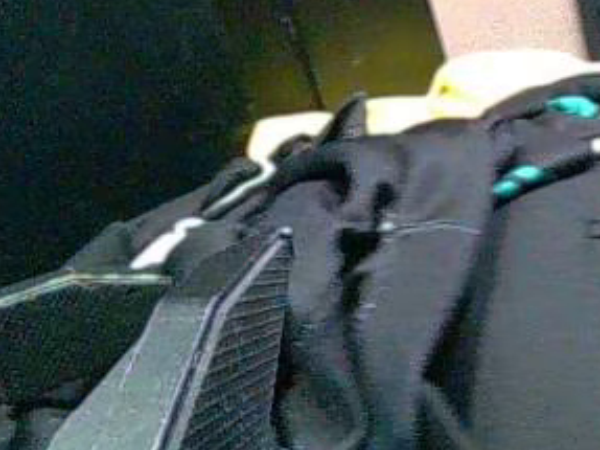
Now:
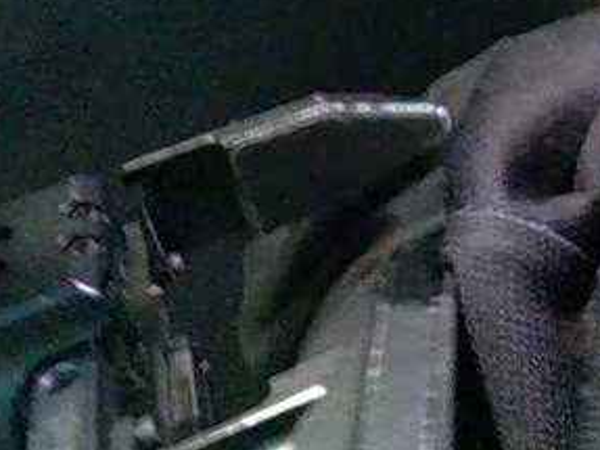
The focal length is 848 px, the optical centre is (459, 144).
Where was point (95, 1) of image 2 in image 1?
out of view
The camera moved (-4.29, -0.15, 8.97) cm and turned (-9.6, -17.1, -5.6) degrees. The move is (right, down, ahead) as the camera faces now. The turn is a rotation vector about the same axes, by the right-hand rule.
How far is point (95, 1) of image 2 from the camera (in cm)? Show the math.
In image 1: out of view, so can't triangulate
Depth by eye ≈ 32.2 cm
